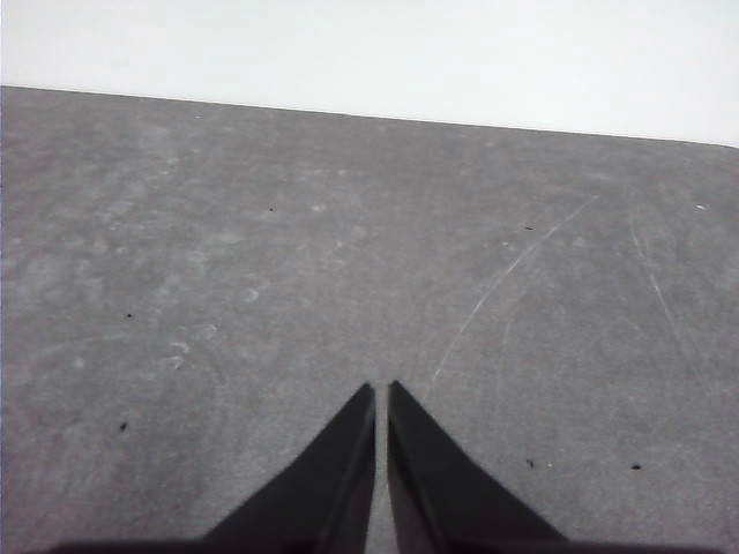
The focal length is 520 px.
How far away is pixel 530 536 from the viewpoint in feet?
0.218

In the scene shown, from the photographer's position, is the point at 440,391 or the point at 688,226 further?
the point at 688,226

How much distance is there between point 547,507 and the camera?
0.760 ft

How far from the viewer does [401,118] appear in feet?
2.207

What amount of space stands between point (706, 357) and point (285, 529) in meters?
0.338

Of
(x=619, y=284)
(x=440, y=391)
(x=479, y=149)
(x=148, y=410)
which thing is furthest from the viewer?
(x=479, y=149)

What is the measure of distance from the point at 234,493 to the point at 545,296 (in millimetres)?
243

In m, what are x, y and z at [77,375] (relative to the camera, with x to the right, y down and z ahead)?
(-0.156, 0.052, 0.271)

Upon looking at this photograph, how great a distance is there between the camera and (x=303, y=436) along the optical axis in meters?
0.253

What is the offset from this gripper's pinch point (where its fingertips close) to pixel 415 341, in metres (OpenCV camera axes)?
(0.021, 0.011, 0.194)

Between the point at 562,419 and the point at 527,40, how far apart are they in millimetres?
498

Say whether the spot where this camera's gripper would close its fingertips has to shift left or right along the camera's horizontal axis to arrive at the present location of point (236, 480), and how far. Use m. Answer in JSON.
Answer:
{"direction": "left", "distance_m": 0.064}

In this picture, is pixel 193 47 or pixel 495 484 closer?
pixel 495 484

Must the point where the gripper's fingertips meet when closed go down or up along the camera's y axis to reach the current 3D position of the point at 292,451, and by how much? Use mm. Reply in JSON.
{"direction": "down", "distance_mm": 53}

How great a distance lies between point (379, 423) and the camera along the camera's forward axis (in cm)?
26.4

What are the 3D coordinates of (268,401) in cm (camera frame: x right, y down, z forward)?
(-5.7, 6.5, 26.9)

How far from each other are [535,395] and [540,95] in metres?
0.481

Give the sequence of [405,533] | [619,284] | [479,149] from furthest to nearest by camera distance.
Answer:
1. [479,149]
2. [619,284]
3. [405,533]

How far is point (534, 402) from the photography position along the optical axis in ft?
0.931

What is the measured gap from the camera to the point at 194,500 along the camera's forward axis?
0.725 feet

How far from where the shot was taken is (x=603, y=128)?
26.62 inches

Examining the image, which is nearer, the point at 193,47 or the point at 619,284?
the point at 619,284

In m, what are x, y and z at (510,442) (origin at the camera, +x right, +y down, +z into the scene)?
(0.066, 0.083, 0.260)

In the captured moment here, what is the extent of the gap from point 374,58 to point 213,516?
55.5 cm

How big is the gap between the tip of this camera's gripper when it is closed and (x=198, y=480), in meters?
0.146

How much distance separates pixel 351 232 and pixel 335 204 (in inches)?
1.93

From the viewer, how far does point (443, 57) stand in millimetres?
629
